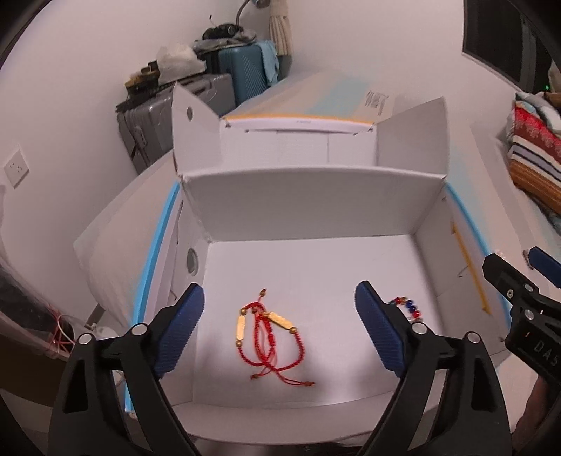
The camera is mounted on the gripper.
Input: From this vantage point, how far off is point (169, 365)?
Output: ~63 millimetres
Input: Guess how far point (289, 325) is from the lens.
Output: ~227 millimetres
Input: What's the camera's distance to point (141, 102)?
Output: ~518 millimetres
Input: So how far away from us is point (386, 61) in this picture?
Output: ~773 millimetres
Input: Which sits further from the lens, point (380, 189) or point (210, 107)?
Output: point (210, 107)
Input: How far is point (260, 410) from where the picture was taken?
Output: ~170 millimetres
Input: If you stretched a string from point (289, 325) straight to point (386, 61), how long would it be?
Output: ~1272 millimetres
